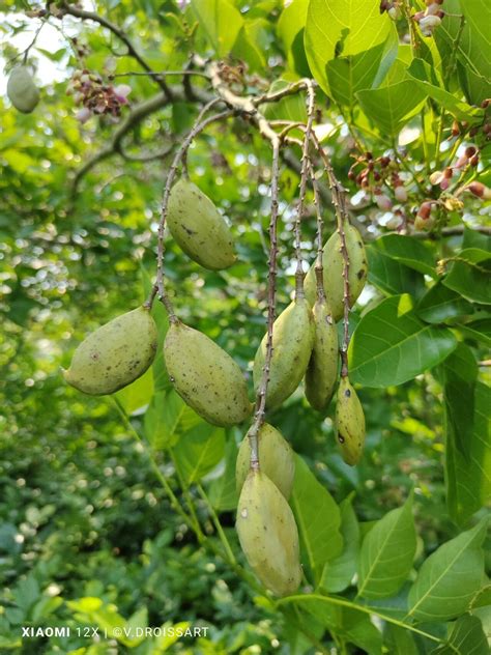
Longest side of the thin branch at (269, 308) — how long?
=> ~11.8 cm
Longest side of the pale green fruit at (268, 535) — how long?
=> ~4.4 cm
Longest side of the hanging fruit chain at (277, 347) — how long?
=> ~19.4 cm
Can you estimate how wide the background leaf at (387, 553) actually is?
=> ~2.6 cm
Jaw opening for the hanging fruit chain at (277, 347)?
=> ~10.0 cm
